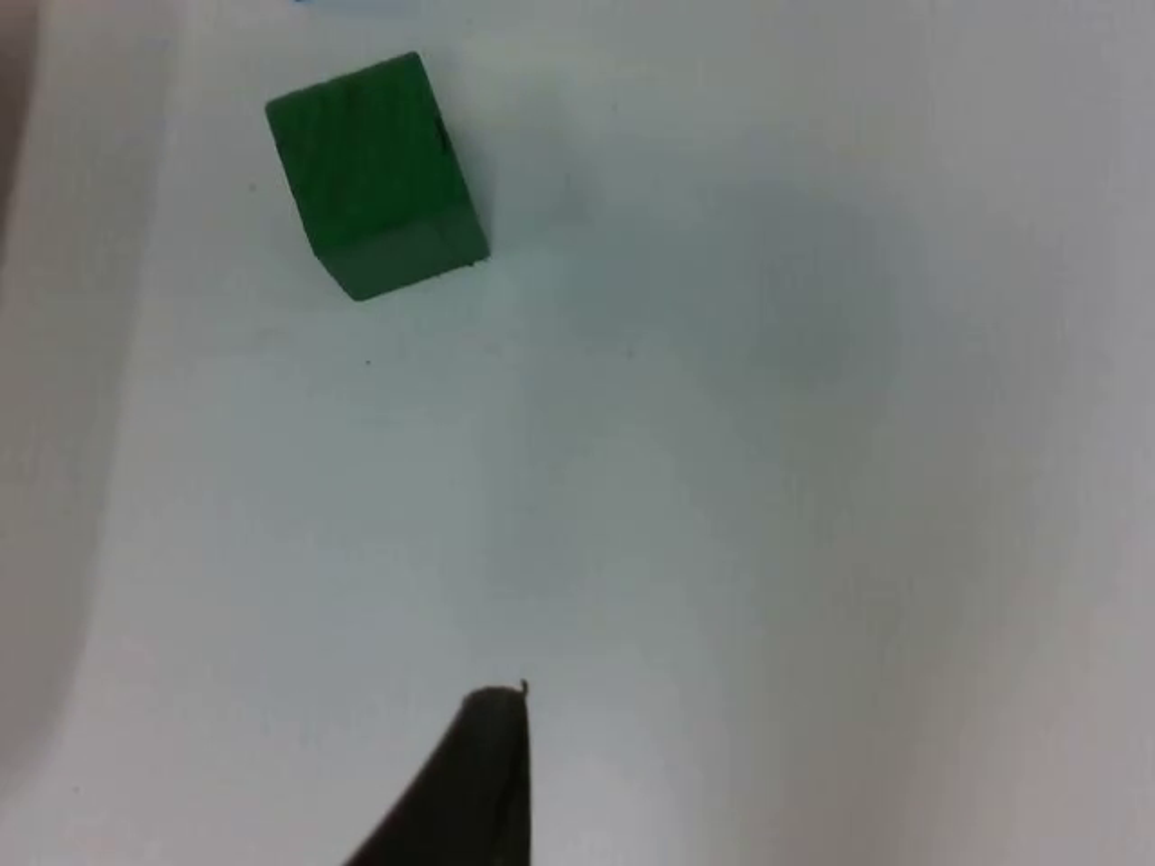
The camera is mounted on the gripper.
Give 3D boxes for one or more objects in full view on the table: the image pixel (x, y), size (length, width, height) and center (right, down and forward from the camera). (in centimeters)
- green cube: [378, 184]; [5.3, 4.8, 5.0]; [-6.1, -7.6, 35.2] cm

